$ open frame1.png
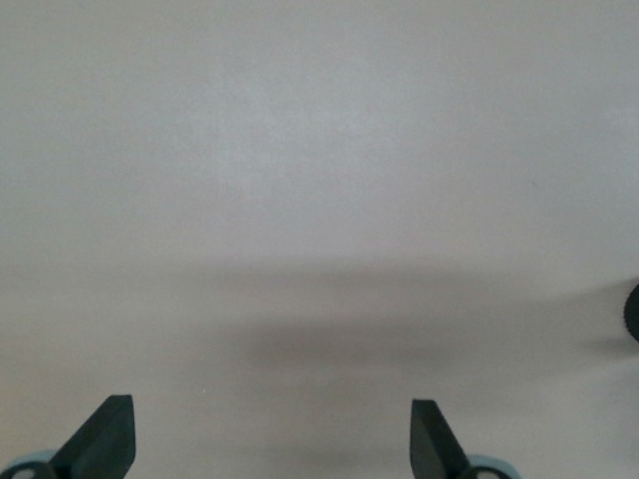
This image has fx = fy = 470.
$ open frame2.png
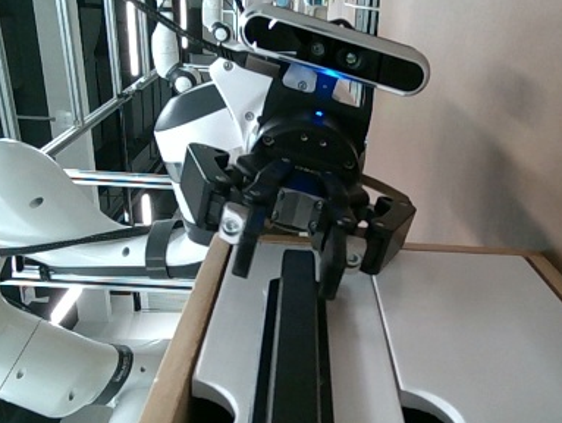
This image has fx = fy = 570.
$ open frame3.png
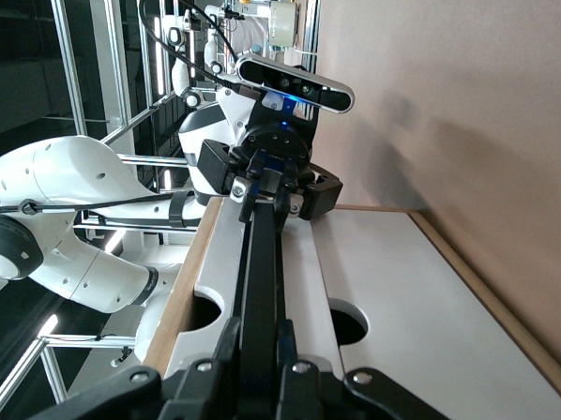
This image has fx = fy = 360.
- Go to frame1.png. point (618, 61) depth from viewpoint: 53.7 cm
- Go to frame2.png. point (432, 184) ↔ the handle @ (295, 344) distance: 47.6 cm
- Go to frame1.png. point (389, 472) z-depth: 58.5 cm
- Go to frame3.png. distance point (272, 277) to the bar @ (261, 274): 0.6 cm
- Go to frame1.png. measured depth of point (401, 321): 56.4 cm
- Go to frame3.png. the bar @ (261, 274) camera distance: 17.6 cm
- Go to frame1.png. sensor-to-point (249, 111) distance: 53.3 cm
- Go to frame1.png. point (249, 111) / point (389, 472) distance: 46.7 cm
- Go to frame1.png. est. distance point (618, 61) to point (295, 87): 36.7 cm
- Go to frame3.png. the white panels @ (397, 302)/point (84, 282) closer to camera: the white panels @ (397, 302)
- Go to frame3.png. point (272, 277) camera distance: 17.6 cm
